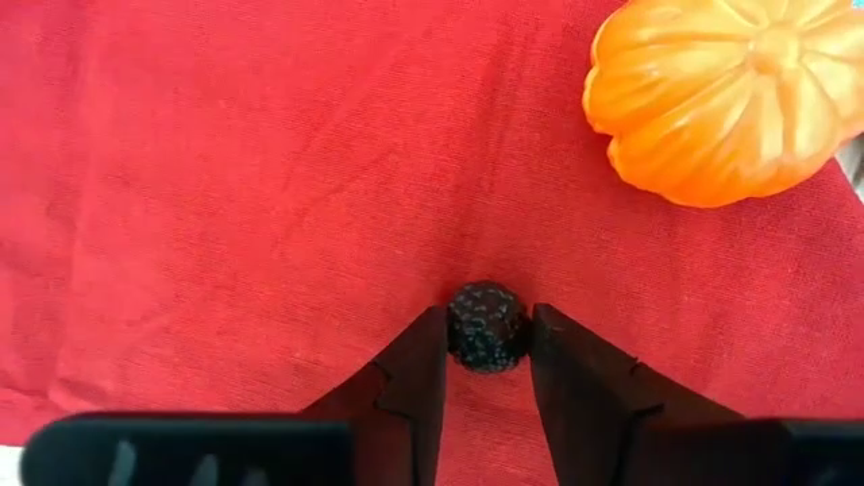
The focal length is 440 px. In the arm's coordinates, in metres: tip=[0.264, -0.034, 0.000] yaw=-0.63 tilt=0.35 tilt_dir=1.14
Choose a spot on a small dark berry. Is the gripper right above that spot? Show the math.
Small dark berry: pixel (486, 324)
Going straight down, the gripper lands at: (476, 323)
Error right in the image: about 0.002 m
Error up in the image: about 0.002 m
Image right, in the arm's axes = (cos(yaw), sin(yaw)) = (cos(-0.63), sin(-0.63)) = (0.808, -0.589)
Image up, in the arm's axes = (-sin(yaw), cos(yaw)) = (0.589, 0.808)
Move = error right * image right + error up * image up = 0.002 * (0.808, -0.589) + 0.002 * (0.589, 0.808) = (0.003, 0.000) m
Goal = tip + move = (0.264, -0.034) + (0.003, 0.000) = (0.267, -0.034) m
Distance to move = sqrt(0.003^2 + 0.000^2) = 0.003 m
Lined up (within 0.02 m)? 0.003 < 0.02, so yes
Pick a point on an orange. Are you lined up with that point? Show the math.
Orange: pixel (729, 95)
Going straight down, the gripper lands at: (476, 323)
Error right in the image: about 0.043 m
Error up in the image: about 0.045 m
Image right, in the arm's axes = (cos(yaw), sin(yaw)) = (cos(-0.63), sin(-0.63)) = (0.808, -0.589)
Image up, in the arm's axes = (-sin(yaw), cos(yaw)) = (0.589, 0.808)
Move = error right * image right + error up * image up = 0.043 * (0.808, -0.589) + 0.045 * (0.589, 0.808) = (0.061, 0.011) m
Goal = tip + move = (0.264, -0.034) + (0.061, 0.011) = (0.325, -0.023) m
Distance to move = sqrt(0.061^2 + 0.011^2) = 0.062 m
Lined up (within 0.02 m)? 0.062 >= 0.02, so no
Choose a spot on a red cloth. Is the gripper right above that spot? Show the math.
Red cloth: pixel (245, 203)
Going straight down, the gripper lands at: (476, 323)
Error right in the image: about -0.060 m
Error up in the image: about 0.030 m
Image right, in the arm's axes = (cos(yaw), sin(yaw)) = (cos(-0.63), sin(-0.63)) = (0.808, -0.589)
Image up, in the arm's axes = (-sin(yaw), cos(yaw)) = (0.589, 0.808)
Move = error right * image right + error up * image up = -0.060 * (0.808, -0.589) + 0.030 * (0.589, 0.808) = (-0.031, 0.060) m
Goal = tip + move = (0.264, -0.034) + (-0.031, 0.060) = (0.233, 0.026) m
Distance to move = sqrt((-0.031)^2 + 0.060^2) = 0.068 m
Lined up (within 0.02 m)? 0.068 >= 0.02, so no
